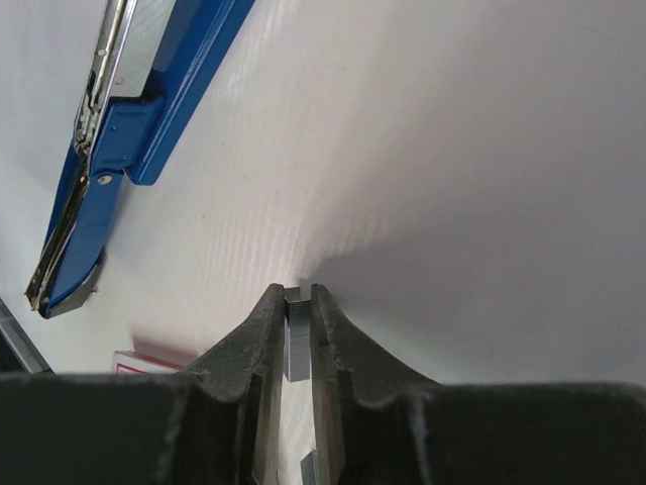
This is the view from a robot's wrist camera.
Which is further into the scene, the point at [638, 366] or the point at [398, 313]? -> The point at [398, 313].
Which is further into the scene, the point at [480, 190] or the point at [188, 287]? -> The point at [188, 287].
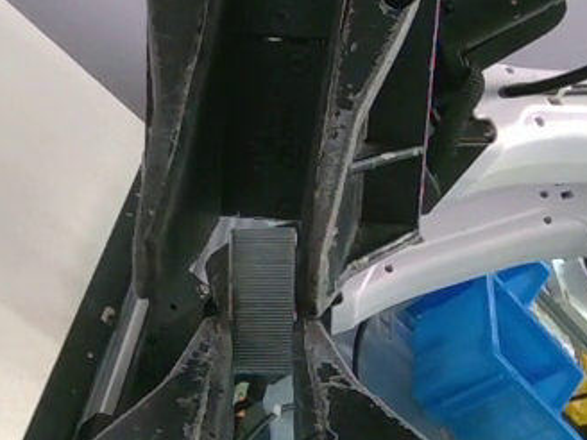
Which is further into the scene, the point at [120, 102] or the point at [258, 283]? -> The point at [120, 102].
Which is further into the scene, the point at [242, 285] or the point at [133, 399]? -> The point at [133, 399].
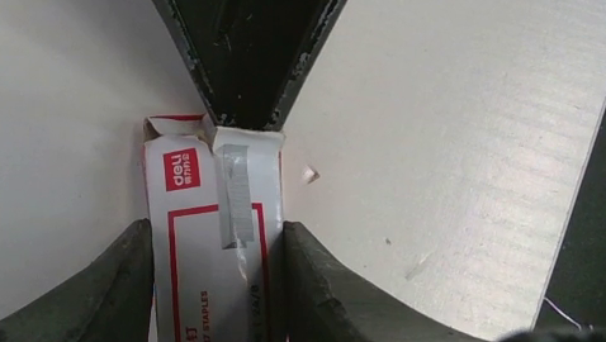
Which is further into the scene, the point at [406, 207] or the point at [197, 229]? -> The point at [406, 207].
Which is further into the scene, the point at [335, 294] or the point at [474, 205]? -> The point at [474, 205].
